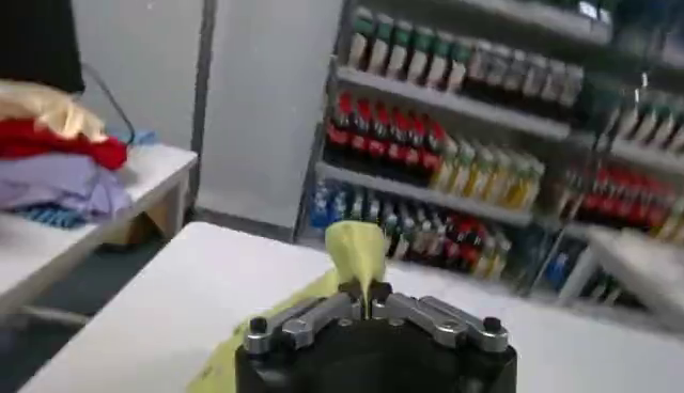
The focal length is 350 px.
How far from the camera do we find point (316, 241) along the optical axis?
1457 mm

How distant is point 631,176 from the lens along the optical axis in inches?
57.89

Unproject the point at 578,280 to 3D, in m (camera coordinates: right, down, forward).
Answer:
(0.882, 0.296, 1.310)

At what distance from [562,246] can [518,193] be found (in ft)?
1.261

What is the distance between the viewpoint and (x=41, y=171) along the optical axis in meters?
0.587

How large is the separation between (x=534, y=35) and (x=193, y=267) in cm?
151.4

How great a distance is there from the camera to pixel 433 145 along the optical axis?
52.97 inches

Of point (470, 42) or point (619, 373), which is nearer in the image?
point (619, 373)

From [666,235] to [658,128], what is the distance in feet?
1.525

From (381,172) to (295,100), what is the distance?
27.33 inches

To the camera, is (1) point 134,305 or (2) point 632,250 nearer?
(1) point 134,305

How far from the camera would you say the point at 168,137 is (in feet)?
6.209

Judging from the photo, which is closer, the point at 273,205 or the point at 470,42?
the point at 470,42

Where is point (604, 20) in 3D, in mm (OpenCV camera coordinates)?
(913, -631, 1223)

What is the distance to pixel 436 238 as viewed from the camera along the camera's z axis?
1.438m

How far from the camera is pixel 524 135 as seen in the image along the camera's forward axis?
5.274 feet

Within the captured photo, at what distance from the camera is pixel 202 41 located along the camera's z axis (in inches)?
67.43

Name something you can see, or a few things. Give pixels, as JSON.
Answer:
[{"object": "fabric", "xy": [358, 255]}]
